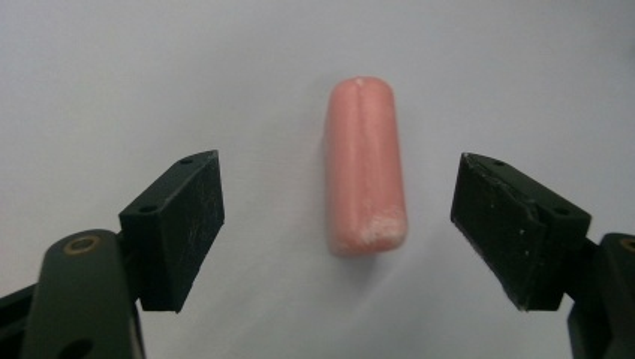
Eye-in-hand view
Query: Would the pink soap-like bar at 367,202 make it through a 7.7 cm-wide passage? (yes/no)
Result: Yes.
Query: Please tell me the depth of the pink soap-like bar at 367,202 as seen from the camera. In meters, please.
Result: Approx. 0.128 m.
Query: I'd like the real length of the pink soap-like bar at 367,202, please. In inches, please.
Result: Approx. 3.0 in.
